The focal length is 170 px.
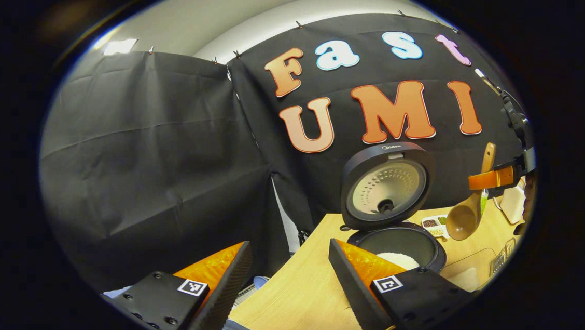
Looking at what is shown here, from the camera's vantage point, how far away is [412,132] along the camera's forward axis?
1.917ft

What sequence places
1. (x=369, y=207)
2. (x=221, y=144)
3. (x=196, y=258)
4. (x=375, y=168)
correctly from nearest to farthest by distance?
(x=375, y=168), (x=369, y=207), (x=196, y=258), (x=221, y=144)

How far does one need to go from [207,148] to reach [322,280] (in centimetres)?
80.2

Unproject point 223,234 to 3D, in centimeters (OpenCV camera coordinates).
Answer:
(-33.7, 38.9, 70.2)

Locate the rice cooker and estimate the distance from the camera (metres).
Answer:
[393, 243], 0.353 metres

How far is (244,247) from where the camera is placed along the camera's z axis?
0.121 metres

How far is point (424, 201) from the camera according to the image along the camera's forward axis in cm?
31.9

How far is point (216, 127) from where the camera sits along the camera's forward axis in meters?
0.826

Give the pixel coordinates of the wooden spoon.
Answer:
(466, 211)

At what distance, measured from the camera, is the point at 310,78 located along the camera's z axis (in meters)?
0.796

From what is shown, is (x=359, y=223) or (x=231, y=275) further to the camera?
(x=359, y=223)

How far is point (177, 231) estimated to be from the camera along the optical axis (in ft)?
1.582

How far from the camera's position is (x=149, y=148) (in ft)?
1.527

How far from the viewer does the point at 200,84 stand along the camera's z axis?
2.560 ft

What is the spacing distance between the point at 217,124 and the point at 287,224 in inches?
37.77

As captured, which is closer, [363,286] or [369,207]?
[363,286]

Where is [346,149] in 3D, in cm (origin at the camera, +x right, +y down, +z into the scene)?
(27.1, -8.9, 79.5)

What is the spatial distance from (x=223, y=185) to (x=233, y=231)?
0.281 meters

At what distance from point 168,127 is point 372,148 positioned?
0.764m
